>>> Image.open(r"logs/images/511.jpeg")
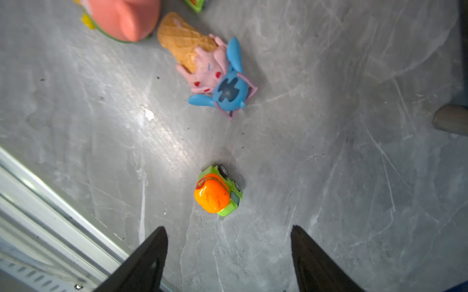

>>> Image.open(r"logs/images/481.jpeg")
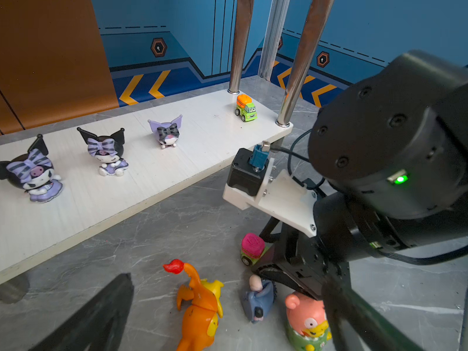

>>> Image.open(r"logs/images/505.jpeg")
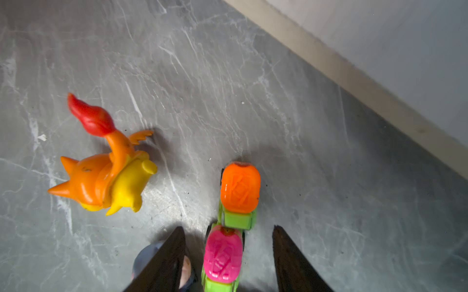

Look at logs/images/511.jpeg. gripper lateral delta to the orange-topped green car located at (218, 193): left: 0.008 m
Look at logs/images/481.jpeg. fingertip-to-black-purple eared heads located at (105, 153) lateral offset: left: 0.145 m
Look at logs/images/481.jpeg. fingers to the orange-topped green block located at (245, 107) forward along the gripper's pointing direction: 0.344 m
